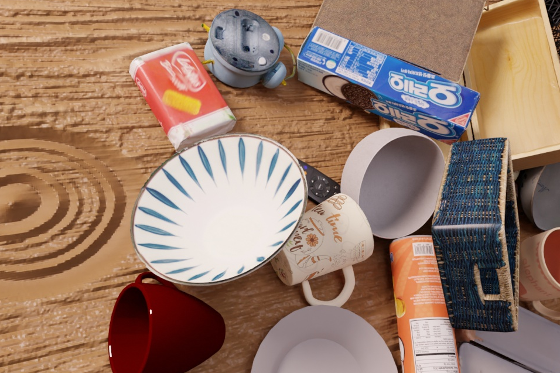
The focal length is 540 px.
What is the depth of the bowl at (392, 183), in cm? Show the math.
Endpoints: (392, 128), (392, 239)
True span ≈ 13.5 cm
Span in pixels = 239 − 128 = 111 px
Distance = focal length × true span / span in pixels = 540 × 13.5 / 111 = 65.7 cm
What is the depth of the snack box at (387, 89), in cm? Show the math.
Endpoints: (299, 50), (469, 120)
True span ≈ 23.3 cm
Span in pixels = √((469 − 299)² + (120 − 50)²) = 184 px
Distance = focal length × true span / span in pixels = 540 × 23.3 / 184 = 68.4 cm
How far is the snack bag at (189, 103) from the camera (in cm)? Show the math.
Endpoints: (154, 51), (207, 138)
True span ≈ 11.6 cm
Span in pixels = √((207 − 154)² + (138 − 51)²) = 102 px
Distance = focal length × true span / span in pixels = 540 × 11.6 / 102 = 61.4 cm
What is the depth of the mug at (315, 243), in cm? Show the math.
Endpoints: (349, 196), (287, 285)
True span ≈ 12.0 cm
Span in pixels = √((349 − 287)² + (285 − 196)²) = 108 px
Distance = focal length × true span / span in pixels = 540 × 12.0 / 108 = 60.0 cm
